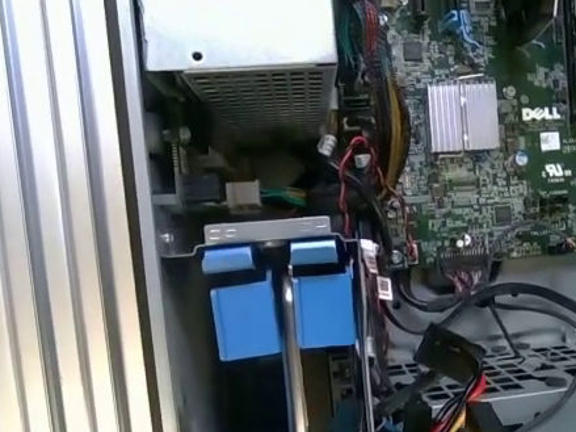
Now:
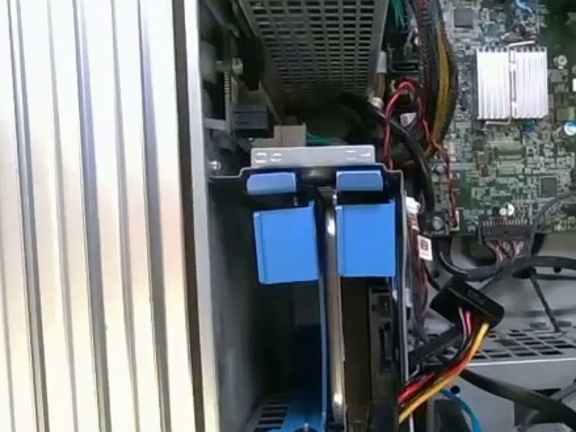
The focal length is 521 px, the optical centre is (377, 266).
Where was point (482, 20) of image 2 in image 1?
[431, 53]
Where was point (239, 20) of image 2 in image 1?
[184, 90]
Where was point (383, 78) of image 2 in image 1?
[336, 115]
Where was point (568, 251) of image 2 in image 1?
[524, 275]
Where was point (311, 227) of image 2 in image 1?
[269, 300]
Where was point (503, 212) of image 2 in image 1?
[460, 243]
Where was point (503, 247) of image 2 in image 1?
[461, 277]
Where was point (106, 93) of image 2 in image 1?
[47, 137]
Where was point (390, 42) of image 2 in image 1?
[341, 80]
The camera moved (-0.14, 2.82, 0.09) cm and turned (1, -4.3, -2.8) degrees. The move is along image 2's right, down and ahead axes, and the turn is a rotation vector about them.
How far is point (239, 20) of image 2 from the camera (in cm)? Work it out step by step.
Match in image 1: (184, 90)
Lens distortion: small
Without the rotation = (184, 90) rotated by (-1, 4.3, 2.8) degrees = (237, 96)
Disparity in y = 96 - 20 = 76 px
Pixels from centre = 96 - 266 = -170 px
Depth = (focal length · move down - pixels from centre · move ahead) / disparity = (521 · 2.82 - (-170) · 0.09) / 76 = (1469.22 - (-15.3)) / 76 = 1484.52 / 76 = 19.5 cm
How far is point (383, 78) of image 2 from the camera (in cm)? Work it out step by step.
Match in image 1: (336, 115)
Lens distortion: small
Without the rotation = (336, 115) rotated by (-1, 4.3, 2.8) degrees = (382, 124)
Disparity in y = 124 - 78 = 46 px
Pixels from centre = 124 - 266 = -142 px
Depth = (focal length · move down - pixels from centre · move ahead) / disparity = (521 · 2.82 - (-142) · 0.09) / 46 = (1469.22 - (-12.78)) / 46 = 1482 / 46 = 32.2 cm
